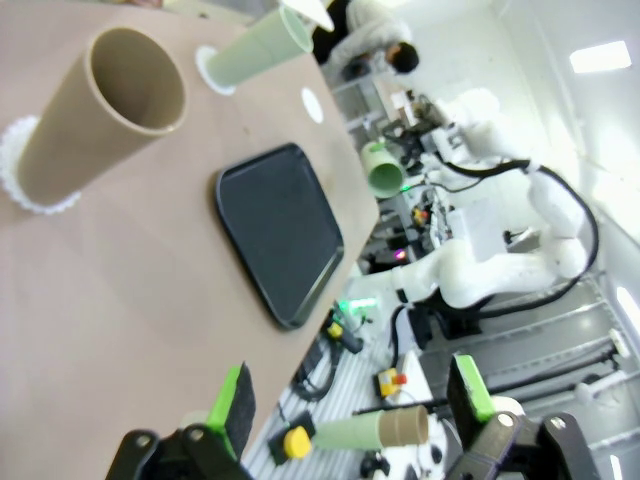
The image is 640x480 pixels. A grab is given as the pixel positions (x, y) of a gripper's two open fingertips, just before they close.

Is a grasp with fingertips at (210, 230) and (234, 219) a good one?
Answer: Yes

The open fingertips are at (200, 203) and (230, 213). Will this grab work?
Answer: Yes

